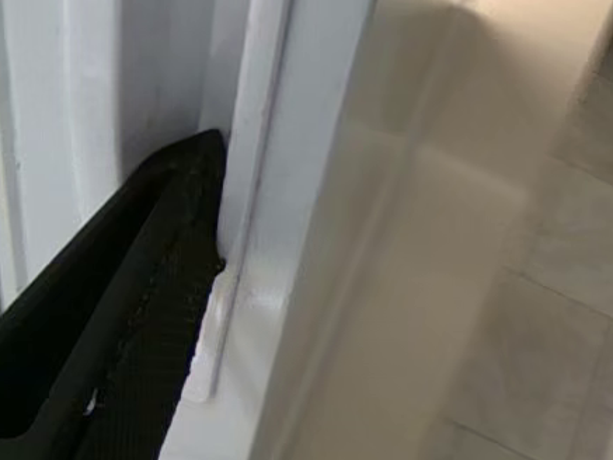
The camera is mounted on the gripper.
- Looking at this photo, what's the depth of the spot at (466, 70)?
- 49.6 centimetres
- Which lies at the greater depth: the spot at (383, 257) or the spot at (603, 209)?
- The spot at (603, 209)
- which one closer to camera, the spot at (554, 232) or the spot at (197, 49)?
- The spot at (197, 49)
